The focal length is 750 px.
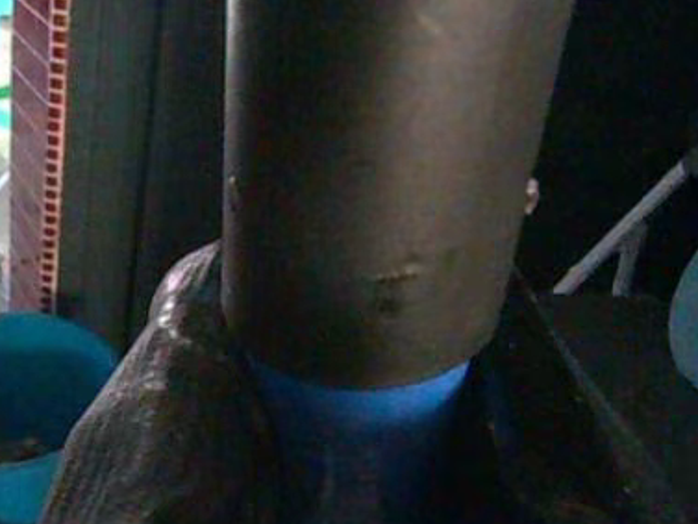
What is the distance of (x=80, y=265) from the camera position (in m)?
1.047

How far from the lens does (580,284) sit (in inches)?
41.60

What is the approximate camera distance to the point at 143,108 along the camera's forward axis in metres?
0.946

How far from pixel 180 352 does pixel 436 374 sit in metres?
0.022

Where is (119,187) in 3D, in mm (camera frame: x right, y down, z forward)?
(-317, -102, 1006)

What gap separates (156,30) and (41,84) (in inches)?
6.49

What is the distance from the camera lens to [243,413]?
6.4cm

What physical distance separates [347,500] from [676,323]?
95.0 cm

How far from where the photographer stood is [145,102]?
943 millimetres

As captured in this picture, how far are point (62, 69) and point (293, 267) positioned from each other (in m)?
0.919

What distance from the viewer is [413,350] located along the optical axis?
6.3 centimetres

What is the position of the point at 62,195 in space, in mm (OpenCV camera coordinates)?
(-386, -89, 972)

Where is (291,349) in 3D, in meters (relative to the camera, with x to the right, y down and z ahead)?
(-0.005, 0.007, 0.063)

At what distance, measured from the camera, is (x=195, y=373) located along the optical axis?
0.204 ft

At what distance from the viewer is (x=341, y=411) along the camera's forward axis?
0.066m

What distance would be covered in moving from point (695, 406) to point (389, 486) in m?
0.869

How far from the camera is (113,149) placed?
3.175 feet

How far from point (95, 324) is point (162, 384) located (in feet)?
3.679
